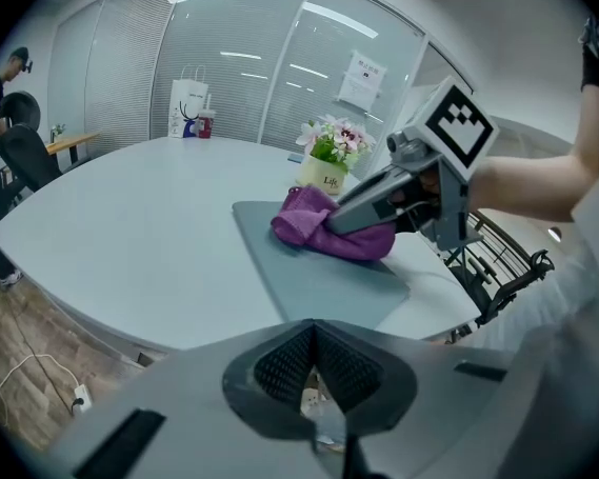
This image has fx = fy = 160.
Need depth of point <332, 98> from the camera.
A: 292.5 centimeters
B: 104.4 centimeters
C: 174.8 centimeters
B: 104.4 centimeters
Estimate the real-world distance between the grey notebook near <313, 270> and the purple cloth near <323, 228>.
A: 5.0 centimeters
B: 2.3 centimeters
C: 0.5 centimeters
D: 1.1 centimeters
A: 5.0 centimeters
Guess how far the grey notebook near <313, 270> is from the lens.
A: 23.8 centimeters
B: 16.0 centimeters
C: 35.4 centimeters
B: 16.0 centimeters
